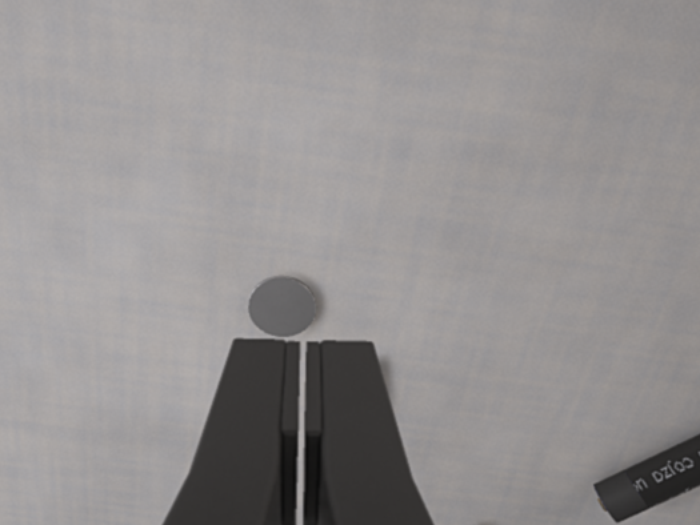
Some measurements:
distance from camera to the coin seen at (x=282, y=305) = 20.0cm
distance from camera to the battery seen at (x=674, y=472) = 22.1cm
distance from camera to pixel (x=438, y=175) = 18.5cm
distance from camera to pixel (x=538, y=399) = 22.1cm
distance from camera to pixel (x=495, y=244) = 19.5cm
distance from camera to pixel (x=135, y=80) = 16.9cm
